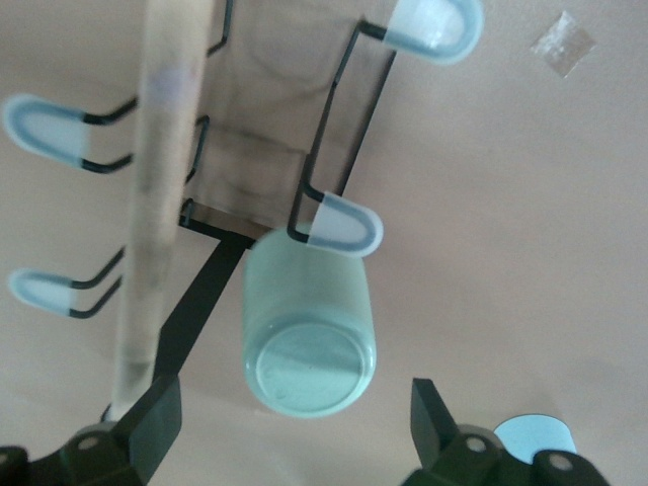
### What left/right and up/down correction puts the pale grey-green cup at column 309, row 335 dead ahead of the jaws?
right: 0.004 m and up: 0.021 m

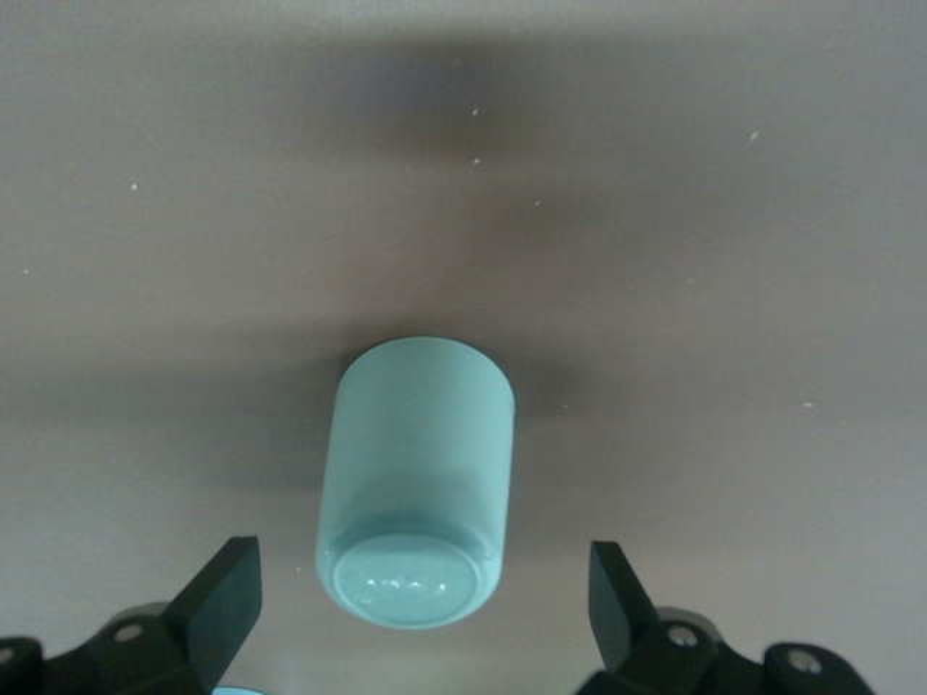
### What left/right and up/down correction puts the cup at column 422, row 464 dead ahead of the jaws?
left: 0.003 m and up: 0.024 m

